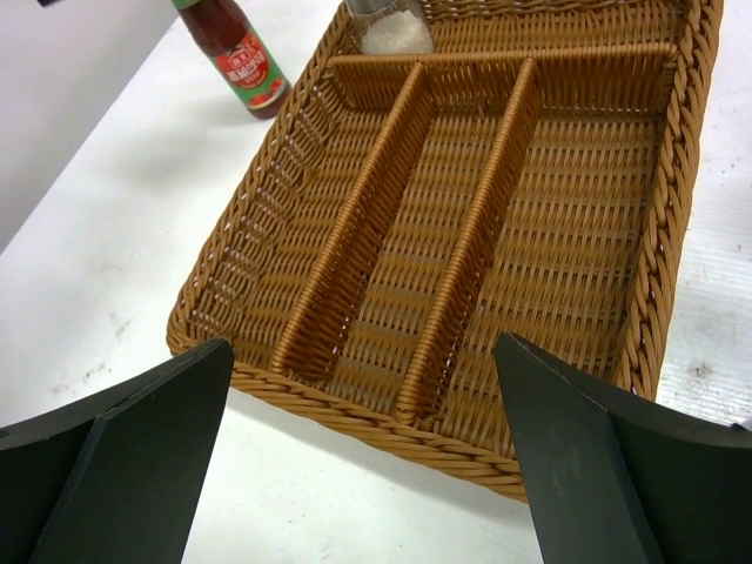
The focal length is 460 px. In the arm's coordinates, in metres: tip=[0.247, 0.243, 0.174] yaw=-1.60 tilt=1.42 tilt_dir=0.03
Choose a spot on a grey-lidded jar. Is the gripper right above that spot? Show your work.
Grey-lidded jar: at (388, 26)
Going straight down, the gripper lands at: (463, 438)
Offset right in the picture ≈ -0.012 m
Offset up in the picture ≈ 0.305 m
Picture right, in the arm's axes = (cos(yaw), sin(yaw)) = (cos(-1.60), sin(-1.60)) = (-0.029, -1.000)
Picture up, in the arm's axes = (-sin(yaw), cos(yaw)) = (1.000, -0.029)
Move = offset right × picture right + offset up × picture up = -0.012 × (-0.029, -1.000) + 0.305 × (1.000, -0.029) = (0.305, 0.003) m
New position = tip + move = (0.247, 0.243) + (0.305, 0.003) = (0.552, 0.246) m
Distance to move = √(0.305² + 0.003²) = 0.305 m
Lined up (within 0.02 m)? 0.305 ≥ 0.02, so no
